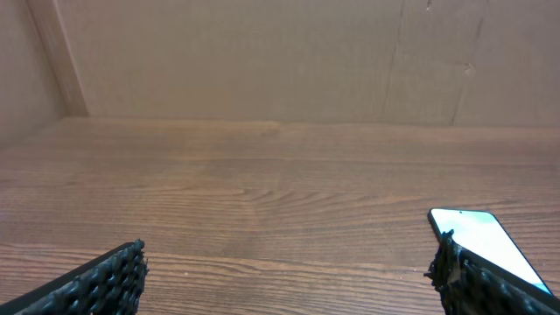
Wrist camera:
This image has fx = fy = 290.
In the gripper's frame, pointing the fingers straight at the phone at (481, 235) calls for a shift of 22cm to the right and 14cm down.
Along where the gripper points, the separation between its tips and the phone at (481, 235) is 17cm.
